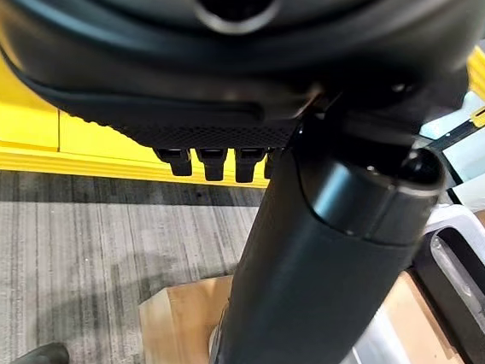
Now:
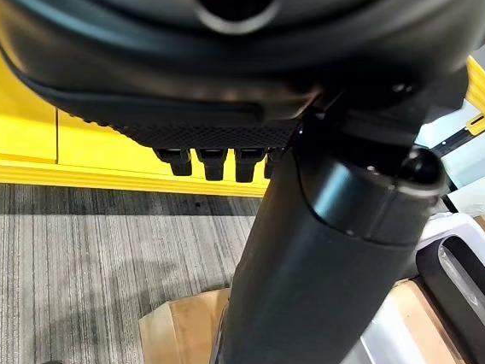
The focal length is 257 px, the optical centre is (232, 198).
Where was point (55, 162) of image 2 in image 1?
[57, 150]
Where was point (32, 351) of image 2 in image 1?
[34, 333]
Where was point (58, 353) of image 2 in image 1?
[60, 335]
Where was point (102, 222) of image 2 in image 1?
[103, 210]
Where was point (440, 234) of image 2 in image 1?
[434, 225]
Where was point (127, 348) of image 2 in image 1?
[127, 332]
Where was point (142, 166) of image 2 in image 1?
[141, 155]
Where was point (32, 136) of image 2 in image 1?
[34, 124]
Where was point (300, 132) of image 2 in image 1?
on the gripper
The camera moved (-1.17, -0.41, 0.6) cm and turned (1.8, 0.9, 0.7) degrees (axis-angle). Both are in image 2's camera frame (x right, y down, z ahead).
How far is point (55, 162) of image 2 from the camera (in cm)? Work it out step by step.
In image 1: (57, 150)
Lens distortion: small
With the camera's turn undone = (57, 150) rotated by (-1.8, -0.9, -0.7) degrees = (51, 160)
Parallax in x = 51 - 55 = -4 px, too small to triangulate
Depth by eye ≈ 41.5 cm
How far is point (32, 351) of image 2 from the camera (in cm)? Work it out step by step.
In image 1: (34, 333)
Lens distortion: small
With the camera's turn undone = (34, 333) rotated by (-1.8, -0.9, -0.7) degrees = (26, 348)
Parallax in x = 26 - 32 = -6 px, too small to triangulate
Depth by eye ≈ 45.6 cm
